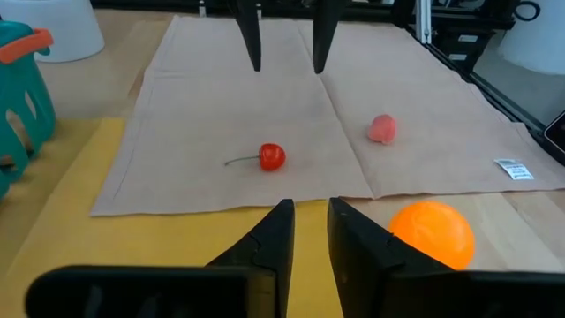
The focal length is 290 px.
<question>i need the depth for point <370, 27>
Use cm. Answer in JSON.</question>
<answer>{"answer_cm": 58.0}</answer>
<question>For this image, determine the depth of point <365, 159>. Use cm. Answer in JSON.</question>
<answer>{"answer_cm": 28.7}</answer>
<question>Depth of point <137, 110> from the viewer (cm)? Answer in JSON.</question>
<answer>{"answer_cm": 31.1}</answer>
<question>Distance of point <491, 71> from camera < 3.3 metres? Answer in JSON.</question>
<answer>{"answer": true}</answer>
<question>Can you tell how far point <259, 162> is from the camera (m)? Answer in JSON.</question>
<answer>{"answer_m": 0.260}</answer>
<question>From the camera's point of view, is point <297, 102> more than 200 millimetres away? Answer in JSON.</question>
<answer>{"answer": true}</answer>
